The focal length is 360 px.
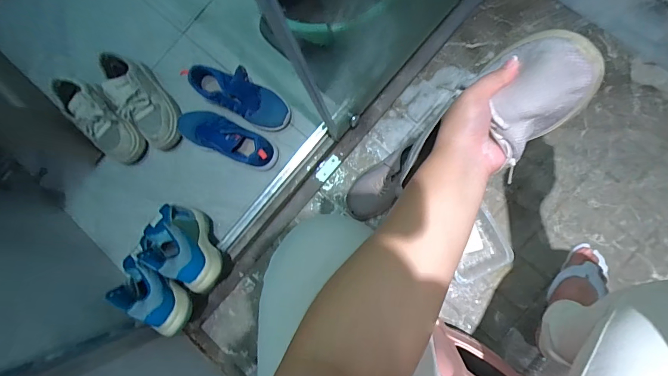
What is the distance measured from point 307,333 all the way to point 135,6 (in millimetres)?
1119

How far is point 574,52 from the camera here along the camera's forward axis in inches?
12.44

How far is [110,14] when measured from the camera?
3.393ft

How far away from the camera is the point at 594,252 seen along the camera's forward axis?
801 mm

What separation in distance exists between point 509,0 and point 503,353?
86.4 centimetres

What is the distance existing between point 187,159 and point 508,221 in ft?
2.729

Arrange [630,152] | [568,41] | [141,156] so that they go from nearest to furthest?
1. [568,41]
2. [630,152]
3. [141,156]

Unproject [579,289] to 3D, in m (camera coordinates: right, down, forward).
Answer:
(0.522, 0.216, 0.761)

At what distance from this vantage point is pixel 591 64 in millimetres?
319

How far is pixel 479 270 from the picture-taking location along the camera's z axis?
80.9 centimetres

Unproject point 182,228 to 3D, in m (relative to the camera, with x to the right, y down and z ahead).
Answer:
(-0.338, 0.090, 0.796)

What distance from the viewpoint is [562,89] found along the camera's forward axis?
1.081 feet

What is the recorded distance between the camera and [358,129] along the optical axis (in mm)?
928

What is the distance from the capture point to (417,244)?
12.53 inches

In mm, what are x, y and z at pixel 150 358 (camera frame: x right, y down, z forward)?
(-407, 378, 794)

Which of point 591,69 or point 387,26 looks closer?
point 591,69

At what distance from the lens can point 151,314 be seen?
73.2 centimetres

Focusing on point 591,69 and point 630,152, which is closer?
point 591,69

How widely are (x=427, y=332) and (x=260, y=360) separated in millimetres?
198

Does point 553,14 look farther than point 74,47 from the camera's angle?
No

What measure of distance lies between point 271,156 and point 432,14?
0.532 meters

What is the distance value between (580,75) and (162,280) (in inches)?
30.84

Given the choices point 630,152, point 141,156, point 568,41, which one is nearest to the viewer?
point 568,41
